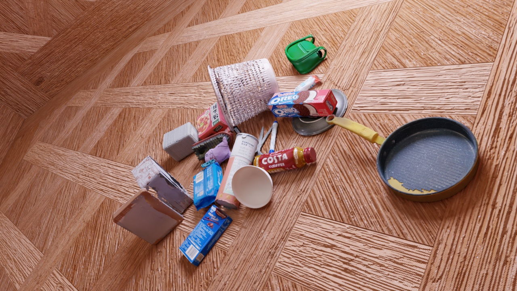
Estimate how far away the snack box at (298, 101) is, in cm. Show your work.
Endpoints: (267, 105), (337, 101)
True size ≈ 20.2 cm
Size in pixels = √((337 − 267)² + (105 − 101)²) = 70 px
Focal length ≈ 370 px
Distance = focal length × true size / size in pixels = 370 × 20.2 / 70 = 106.8 cm
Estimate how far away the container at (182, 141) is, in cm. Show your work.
Endpoints: (164, 150), (197, 129)
True size ≈ 14.0 cm
Size in pixels = √((197 − 164)² + (150 − 129)²) = 39 px
Distance = focal length × true size / size in pixels = 370 × 14.0 / 39 = 132.8 cm
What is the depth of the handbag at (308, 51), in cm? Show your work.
Endpoints: (295, 69), (323, 46)
True size ≈ 12.2 cm
Size in pixels = √((323 − 295)² + (69 − 46)²) = 36 px
Distance = focal length × true size / size in pixels = 370 × 12.2 / 36 = 125.4 cm
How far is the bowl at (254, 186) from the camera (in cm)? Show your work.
Endpoints: (252, 165), (252, 208)
True size ≈ 11.7 cm
Size in pixels = 208 − 165 = 43 px
Distance = focal length × true size / size in pixels = 370 × 11.7 / 43 = 100.7 cm
